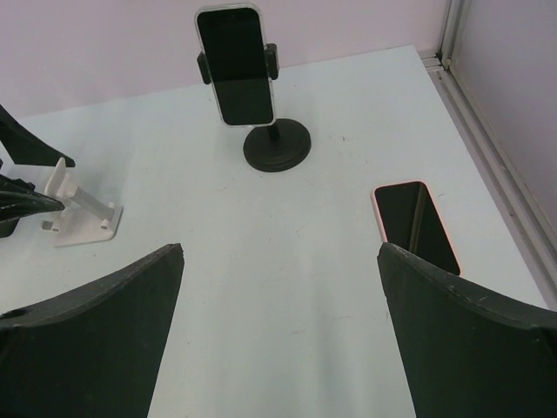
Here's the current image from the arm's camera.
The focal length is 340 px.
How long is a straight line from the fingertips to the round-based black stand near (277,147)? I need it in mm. 403mm.
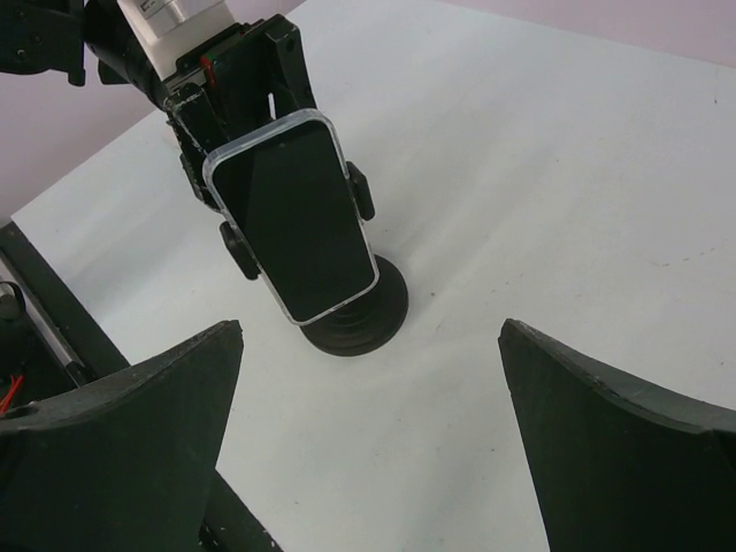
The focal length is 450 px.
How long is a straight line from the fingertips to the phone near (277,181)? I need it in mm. 138mm.
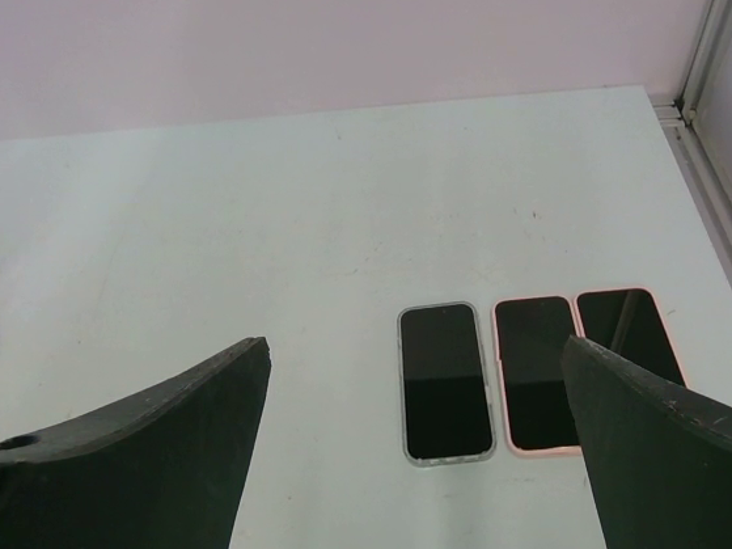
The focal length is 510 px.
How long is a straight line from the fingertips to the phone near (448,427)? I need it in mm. 292mm.
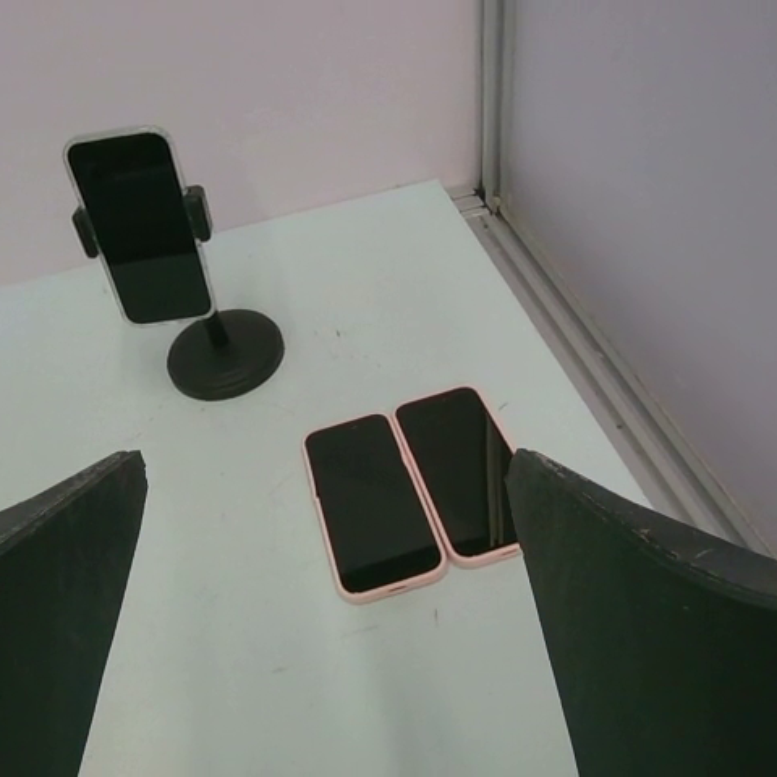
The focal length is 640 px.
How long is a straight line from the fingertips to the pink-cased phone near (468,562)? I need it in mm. 297mm.
